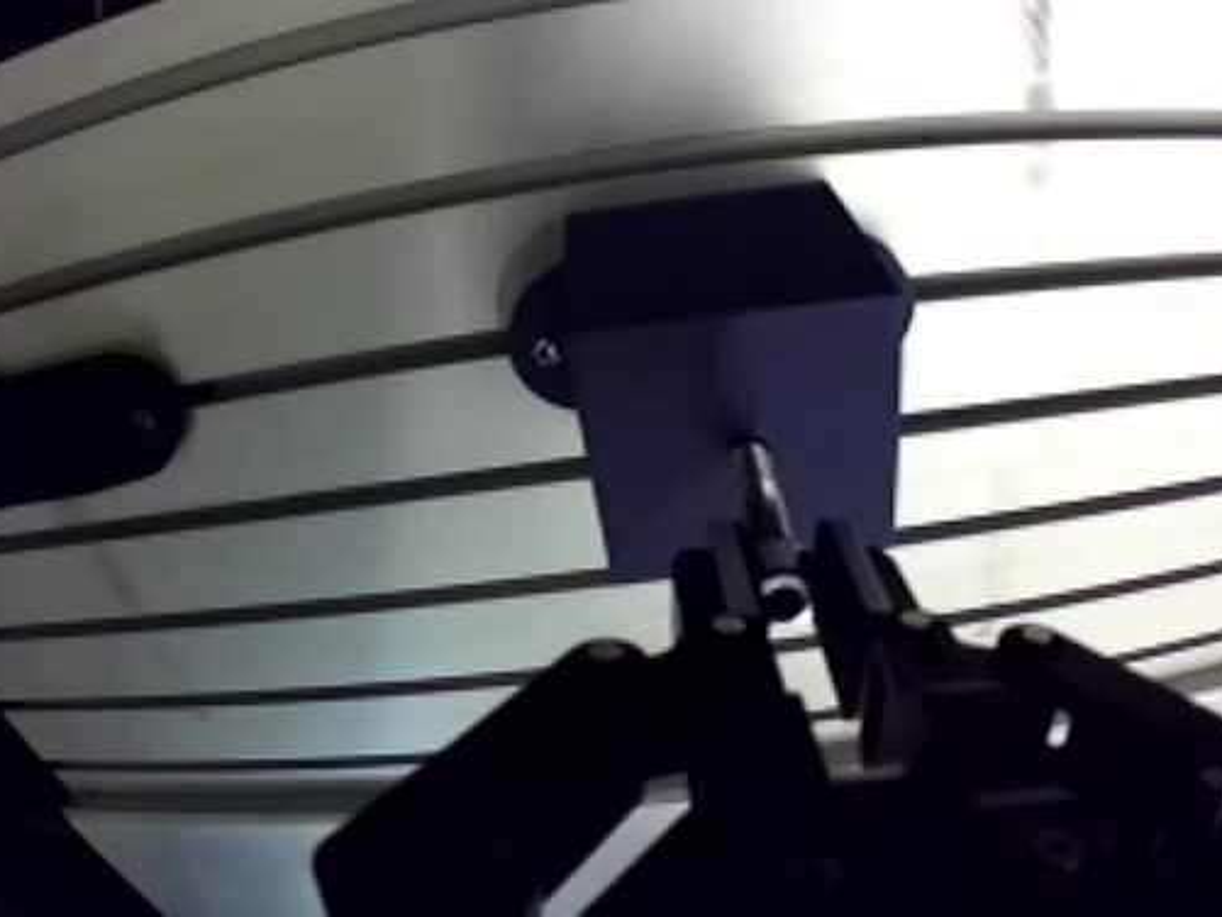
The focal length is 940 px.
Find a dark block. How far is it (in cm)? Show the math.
Position in the image: (737, 291)
Endpoints: (576, 402), (899, 353)
Apparent size = √((899 − 576)² + (402 − 353)²) = 327 px
Physical size ≈ 7.3 cm
Distance from the camera = focal length × physical size ÷ apparent size = 940 × 7.3 ÷ 327 = 21.0 cm
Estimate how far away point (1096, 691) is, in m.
0.116
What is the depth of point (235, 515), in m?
0.321
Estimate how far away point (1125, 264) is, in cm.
26.9
